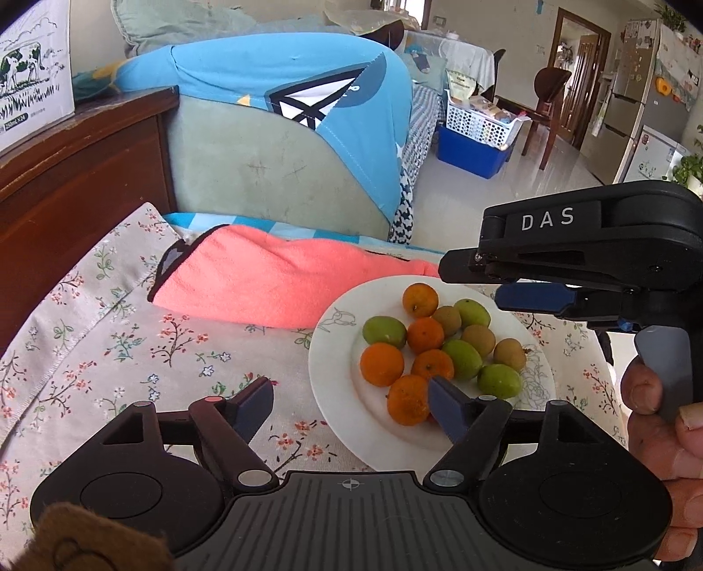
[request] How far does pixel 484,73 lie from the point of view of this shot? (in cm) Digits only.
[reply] 175.7
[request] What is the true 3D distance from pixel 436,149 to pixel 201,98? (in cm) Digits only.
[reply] 170.0
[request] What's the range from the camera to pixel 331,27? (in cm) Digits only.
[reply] 115.0
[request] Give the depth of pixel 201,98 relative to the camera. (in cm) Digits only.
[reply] 32.2
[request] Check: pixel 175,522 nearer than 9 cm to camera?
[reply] yes
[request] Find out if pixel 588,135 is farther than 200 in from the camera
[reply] no
